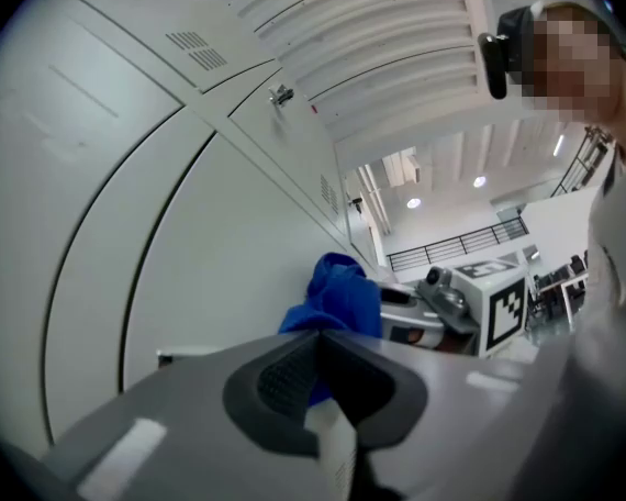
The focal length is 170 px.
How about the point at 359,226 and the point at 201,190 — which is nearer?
the point at 201,190

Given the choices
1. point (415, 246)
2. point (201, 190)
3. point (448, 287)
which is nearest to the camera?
point (201, 190)

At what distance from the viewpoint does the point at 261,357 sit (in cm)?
6.5

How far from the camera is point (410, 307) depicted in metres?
0.131

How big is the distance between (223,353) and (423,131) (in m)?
1.816

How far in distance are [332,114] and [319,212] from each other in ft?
5.228

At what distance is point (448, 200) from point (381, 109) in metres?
5.382

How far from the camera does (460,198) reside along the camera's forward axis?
14.473ft

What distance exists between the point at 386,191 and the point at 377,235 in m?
1.592

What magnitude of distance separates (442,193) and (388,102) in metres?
5.232

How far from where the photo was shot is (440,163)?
145.83 inches

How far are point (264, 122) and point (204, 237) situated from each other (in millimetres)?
169

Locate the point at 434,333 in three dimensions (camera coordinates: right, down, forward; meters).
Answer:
(0.097, 0.067, 0.108)

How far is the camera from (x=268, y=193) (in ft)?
0.470

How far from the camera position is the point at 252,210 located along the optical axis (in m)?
0.121

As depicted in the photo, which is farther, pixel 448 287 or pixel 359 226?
pixel 359 226

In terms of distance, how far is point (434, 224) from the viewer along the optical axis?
5.115 metres

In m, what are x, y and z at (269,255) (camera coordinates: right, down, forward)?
(-0.034, 0.004, 0.127)

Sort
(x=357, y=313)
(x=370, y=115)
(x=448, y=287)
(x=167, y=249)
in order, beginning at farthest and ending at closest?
1. (x=370, y=115)
2. (x=448, y=287)
3. (x=357, y=313)
4. (x=167, y=249)

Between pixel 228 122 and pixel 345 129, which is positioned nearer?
pixel 228 122

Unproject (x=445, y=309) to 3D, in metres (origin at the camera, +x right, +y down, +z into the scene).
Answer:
(0.115, 0.052, 0.118)

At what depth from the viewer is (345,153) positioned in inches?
55.74

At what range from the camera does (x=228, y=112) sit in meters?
0.116
